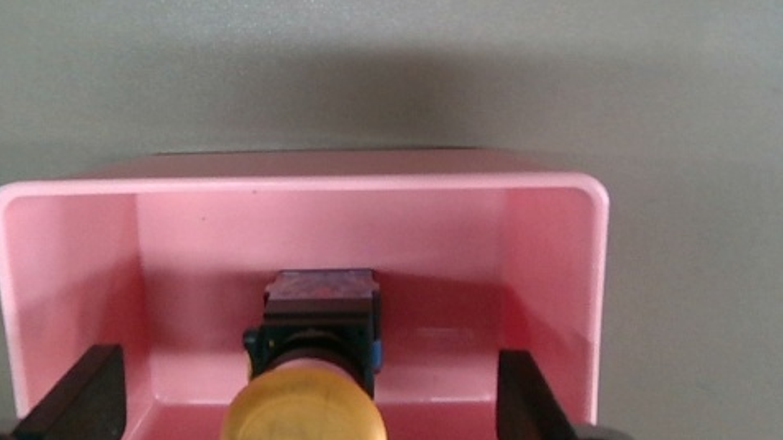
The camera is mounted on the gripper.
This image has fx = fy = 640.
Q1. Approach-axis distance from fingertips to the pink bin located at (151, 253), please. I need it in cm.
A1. 5.7

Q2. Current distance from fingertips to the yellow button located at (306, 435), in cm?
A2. 2.6

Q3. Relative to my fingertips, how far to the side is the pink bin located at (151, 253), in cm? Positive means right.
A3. -6.0

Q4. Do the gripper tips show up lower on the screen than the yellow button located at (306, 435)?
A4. no

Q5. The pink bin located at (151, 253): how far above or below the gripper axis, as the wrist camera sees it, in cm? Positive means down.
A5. -1.2

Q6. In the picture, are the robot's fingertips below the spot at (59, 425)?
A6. no

